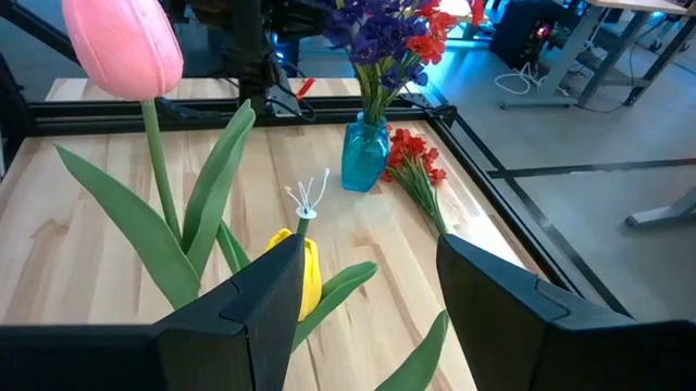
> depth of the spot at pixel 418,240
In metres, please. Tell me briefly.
0.53 m, roughly.
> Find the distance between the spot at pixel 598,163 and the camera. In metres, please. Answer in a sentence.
Its depth is about 2.36 m.
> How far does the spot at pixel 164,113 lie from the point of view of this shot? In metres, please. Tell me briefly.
Roughly 0.60 m from the viewpoint.
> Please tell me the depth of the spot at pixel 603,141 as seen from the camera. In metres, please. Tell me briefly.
Maybe 2.58 m.
